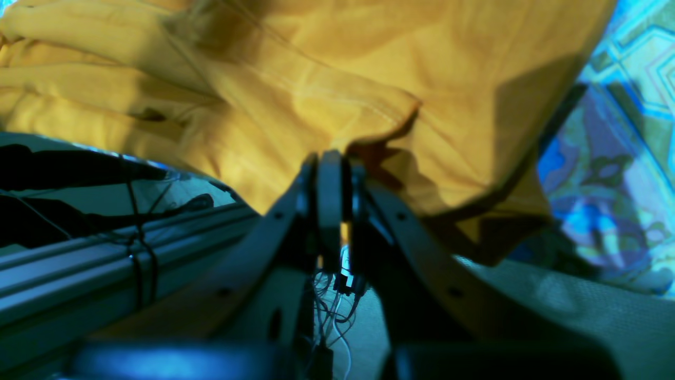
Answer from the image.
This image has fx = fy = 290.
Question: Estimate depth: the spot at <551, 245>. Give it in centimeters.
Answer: Its depth is about 13.0 cm.

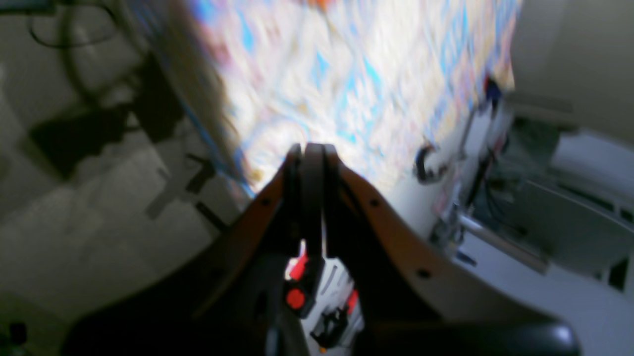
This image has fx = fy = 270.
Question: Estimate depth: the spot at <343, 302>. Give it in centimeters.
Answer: Its depth is about 61.9 cm.

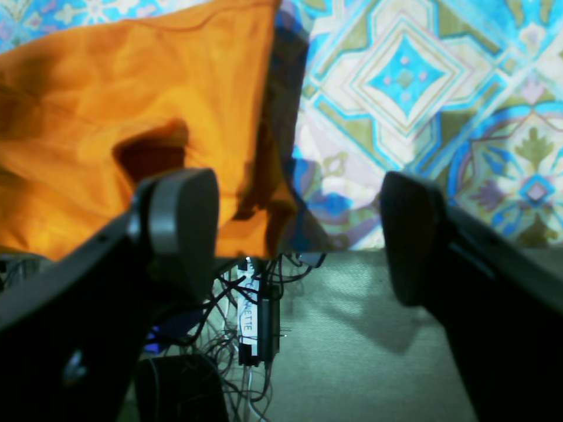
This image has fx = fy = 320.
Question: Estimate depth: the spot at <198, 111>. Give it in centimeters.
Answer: Its depth is about 17.0 cm.

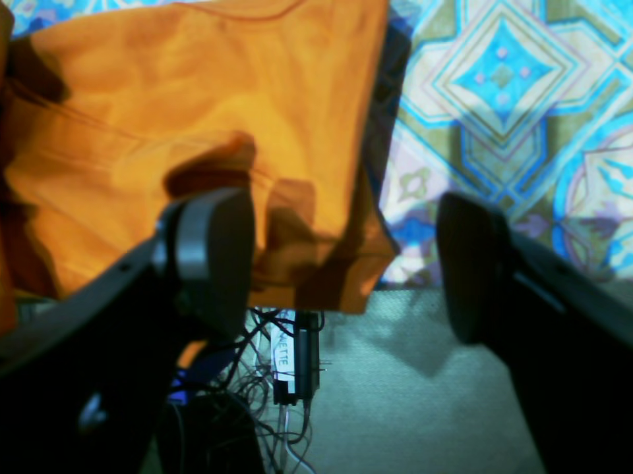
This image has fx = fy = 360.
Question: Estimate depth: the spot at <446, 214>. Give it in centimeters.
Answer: Its depth is about 10.8 cm.

